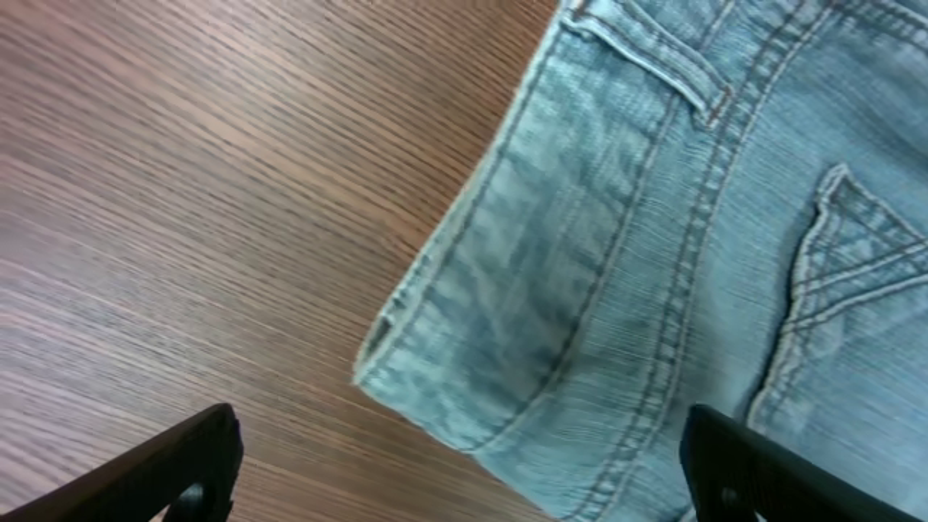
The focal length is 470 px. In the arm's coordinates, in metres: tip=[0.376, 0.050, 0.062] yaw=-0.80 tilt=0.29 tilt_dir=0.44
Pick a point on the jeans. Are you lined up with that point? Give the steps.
Jeans: at (399, 341)
Going straight down, the gripper lands at: (454, 390)
Gap right in the image ≈ -0.012 m
Gap up in the image ≈ 0.013 m
Image right, in the arm's axes = (cos(yaw), sin(yaw)) = (cos(-0.80), sin(-0.80)) = (0.697, -0.717)
Image up, in the arm's axes = (-sin(yaw), cos(yaw)) = (0.717, 0.697)
Move = gap right * image right + gap up * image up = -0.012 * (0.697, -0.717) + 0.013 * (0.717, 0.697) = (0.001, 0.018) m
Target = tip + move = (0.376, 0.050) + (0.001, 0.018) = (0.377, 0.068) m
Length of the move = sqrt(0.001^2 + 0.018^2) = 0.018 m
Lined up (within 0.02 m)? 0.018 < 0.02, so yes
